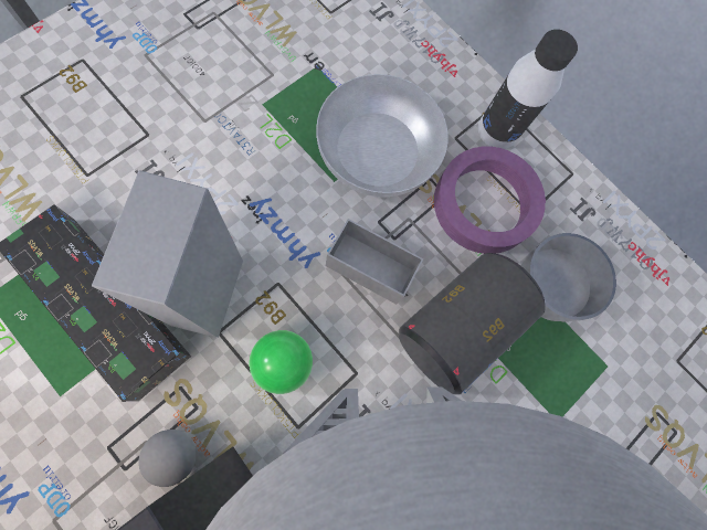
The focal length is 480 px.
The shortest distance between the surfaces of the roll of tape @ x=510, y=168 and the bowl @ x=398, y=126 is 0.8 cm.
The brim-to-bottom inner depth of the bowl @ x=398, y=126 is 3.4 cm.
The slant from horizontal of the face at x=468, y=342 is 10 degrees.
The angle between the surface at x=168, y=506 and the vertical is 0 degrees.
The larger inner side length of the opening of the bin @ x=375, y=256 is 7.4 cm.
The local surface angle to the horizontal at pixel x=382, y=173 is 0 degrees.
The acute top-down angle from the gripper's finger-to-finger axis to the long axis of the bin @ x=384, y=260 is 29 degrees.
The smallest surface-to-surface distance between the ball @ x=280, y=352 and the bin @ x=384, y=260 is 7.2 cm.
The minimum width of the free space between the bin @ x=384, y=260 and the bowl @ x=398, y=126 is 3.3 cm.
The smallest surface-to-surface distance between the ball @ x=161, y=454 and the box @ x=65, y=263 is 3.4 cm.
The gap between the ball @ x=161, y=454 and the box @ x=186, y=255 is 8.0 cm.
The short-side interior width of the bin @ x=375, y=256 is 3.6 cm.
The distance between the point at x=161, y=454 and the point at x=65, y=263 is 17.5 cm.
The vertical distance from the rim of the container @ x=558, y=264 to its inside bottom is 3.2 cm.
